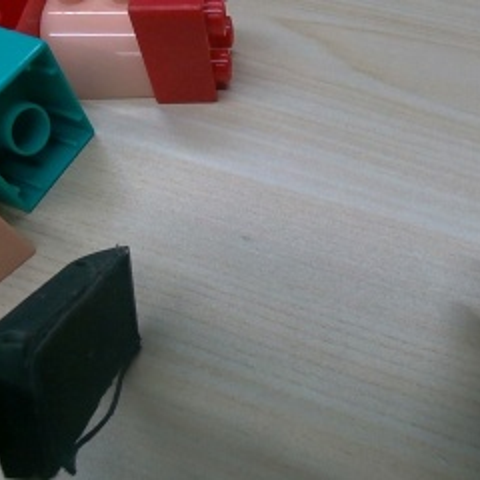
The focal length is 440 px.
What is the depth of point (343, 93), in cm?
13.9
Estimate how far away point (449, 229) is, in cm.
11.5
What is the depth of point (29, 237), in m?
0.12
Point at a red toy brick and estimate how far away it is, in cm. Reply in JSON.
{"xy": [185, 27], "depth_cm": 11.3}
